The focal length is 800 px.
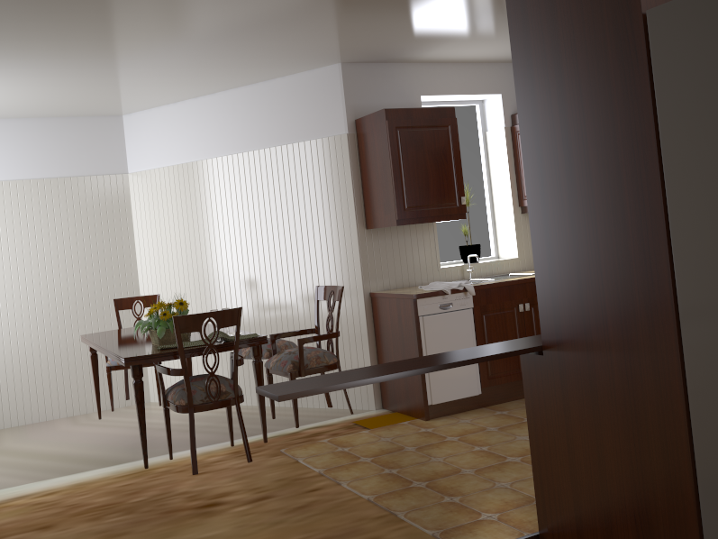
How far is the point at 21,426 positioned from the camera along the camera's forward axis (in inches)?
247

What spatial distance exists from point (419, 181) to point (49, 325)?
3.29 metres

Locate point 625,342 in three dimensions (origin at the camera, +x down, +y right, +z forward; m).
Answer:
(0.21, 0.78, 2.36)

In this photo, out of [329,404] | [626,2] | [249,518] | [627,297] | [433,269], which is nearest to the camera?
[626,2]

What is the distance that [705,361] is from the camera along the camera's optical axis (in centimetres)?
212

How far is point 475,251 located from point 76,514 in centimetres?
339

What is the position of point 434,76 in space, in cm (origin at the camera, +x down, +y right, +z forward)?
(-144, 57, 589)

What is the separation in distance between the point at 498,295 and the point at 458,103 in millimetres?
1723

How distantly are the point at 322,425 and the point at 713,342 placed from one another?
3.55 metres

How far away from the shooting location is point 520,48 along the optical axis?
2606mm

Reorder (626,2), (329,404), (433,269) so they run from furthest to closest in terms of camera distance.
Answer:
(433,269)
(329,404)
(626,2)

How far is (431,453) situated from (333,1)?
2470 millimetres

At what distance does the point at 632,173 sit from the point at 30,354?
5.41 m

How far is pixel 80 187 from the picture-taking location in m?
6.52

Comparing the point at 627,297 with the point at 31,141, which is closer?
the point at 627,297

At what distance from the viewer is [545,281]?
2.64 meters

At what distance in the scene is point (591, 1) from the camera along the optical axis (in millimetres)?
2301

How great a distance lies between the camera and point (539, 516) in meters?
2.82

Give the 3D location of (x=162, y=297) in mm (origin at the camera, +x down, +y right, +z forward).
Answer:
(235, -1635, 6609)

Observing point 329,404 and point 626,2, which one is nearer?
point 626,2

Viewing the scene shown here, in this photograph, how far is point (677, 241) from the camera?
2.15m

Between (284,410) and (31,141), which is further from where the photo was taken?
(31,141)

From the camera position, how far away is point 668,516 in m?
2.30
